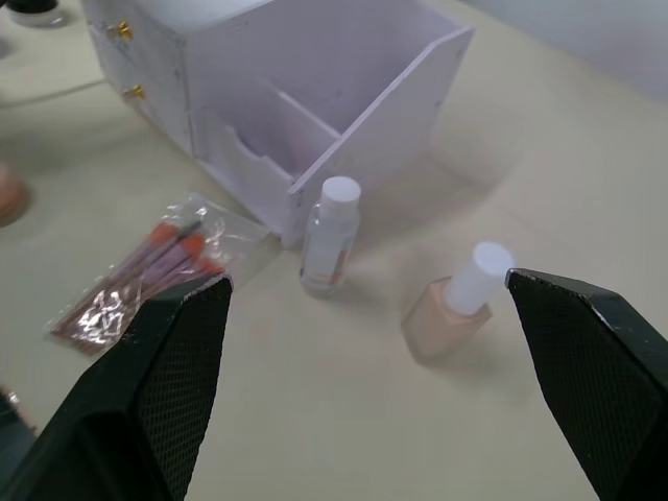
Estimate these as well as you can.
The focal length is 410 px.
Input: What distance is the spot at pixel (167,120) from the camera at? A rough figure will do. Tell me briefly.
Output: The spot at pixel (167,120) has a depth from the camera of 36 cm.
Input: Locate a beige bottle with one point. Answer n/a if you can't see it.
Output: (458,303)
